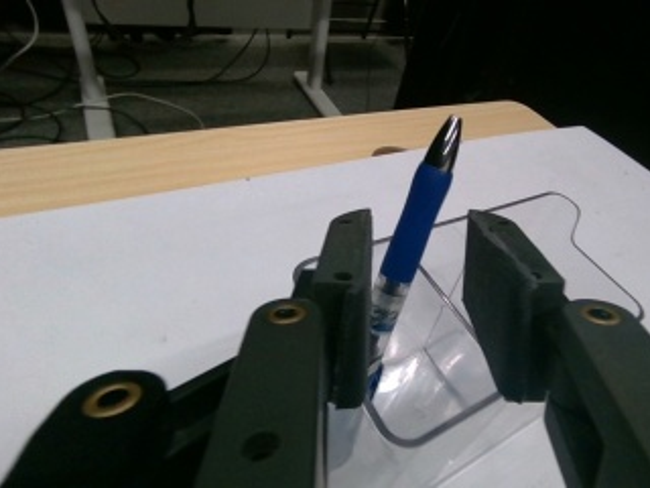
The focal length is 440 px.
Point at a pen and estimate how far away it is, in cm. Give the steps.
Pixel: (433, 177)
Edges: (388, 246), (420, 257)
Size in the image = √((420 − 388)² + (257 − 246)²) = 34 px
True size ≈ 1.1 cm
Depth = focal length × true size / size in the image = 440 × 1.1 / 34 = 14.2 cm
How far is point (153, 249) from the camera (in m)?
0.249
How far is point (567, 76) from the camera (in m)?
0.909
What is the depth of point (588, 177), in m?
0.424
